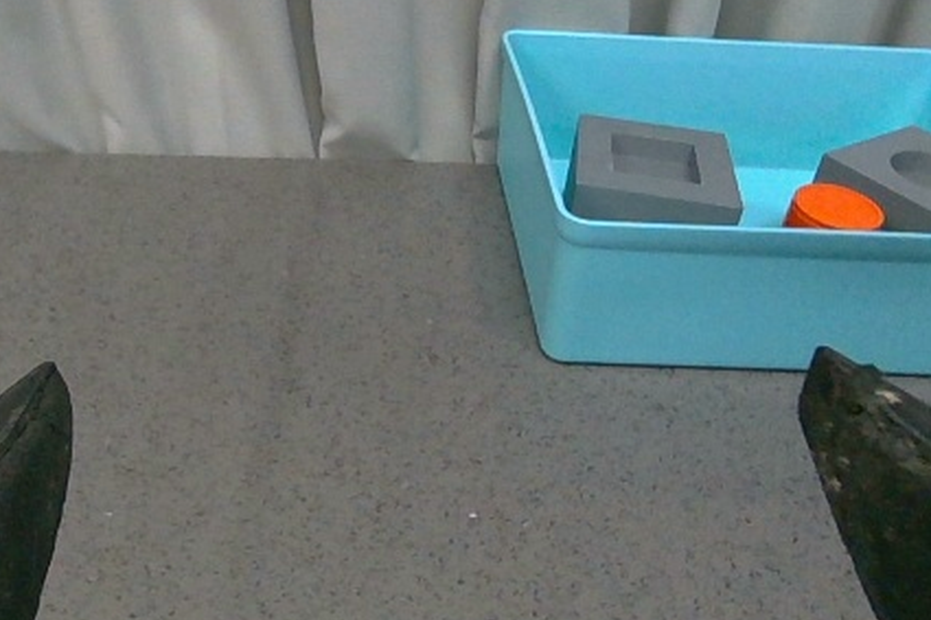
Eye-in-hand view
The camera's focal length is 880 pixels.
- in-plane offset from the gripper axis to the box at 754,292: right by 20cm, down by 19cm
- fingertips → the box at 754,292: 41cm
